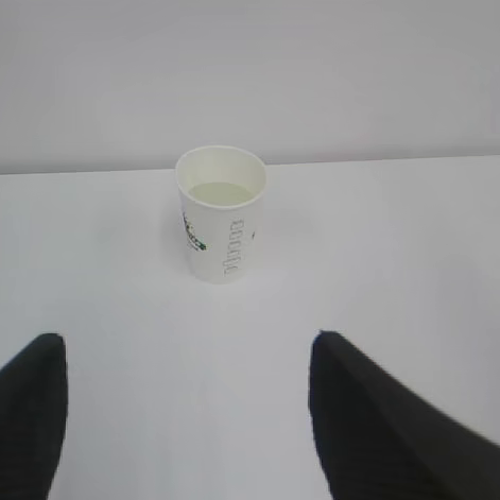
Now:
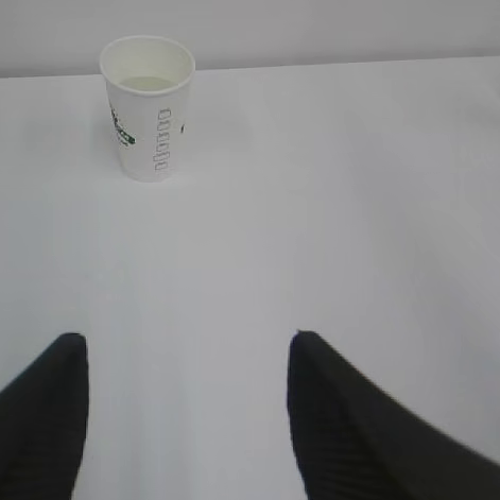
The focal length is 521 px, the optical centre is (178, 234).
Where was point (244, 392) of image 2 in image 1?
out of view
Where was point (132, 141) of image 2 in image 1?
[203, 247]
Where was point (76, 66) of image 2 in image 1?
[151, 160]
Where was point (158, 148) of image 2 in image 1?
[229, 254]
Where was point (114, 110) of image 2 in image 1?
[186, 218]
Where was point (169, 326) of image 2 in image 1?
[236, 452]
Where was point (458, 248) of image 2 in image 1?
out of view
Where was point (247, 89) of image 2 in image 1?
[320, 188]
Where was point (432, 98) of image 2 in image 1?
out of view
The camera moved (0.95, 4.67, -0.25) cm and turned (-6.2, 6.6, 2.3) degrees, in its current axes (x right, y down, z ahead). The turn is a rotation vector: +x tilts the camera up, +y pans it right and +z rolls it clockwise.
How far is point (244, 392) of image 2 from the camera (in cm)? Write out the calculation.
Same point in image 1: out of view, so can't triangulate
Depth ~ 38.2 cm
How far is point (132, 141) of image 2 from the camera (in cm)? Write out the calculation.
Same point in image 1: (203, 247)
Lens distortion: small
Without the rotation = (203, 247) rotated by (6.2, -6.6, -2.3) degrees = (142, 191)
Shift in y = 191 - 141 = 50 px
Pixels from centre = 191 - 234 = -43 px
Depth = (focal length * move down - pixels from centre * move ahead) / shift = (521 * 4.67 - (-43) * (-0.25)) / 50 = (2433.07 - 10.75) / 50 = 2422.32 / 50 = 48.4 cm
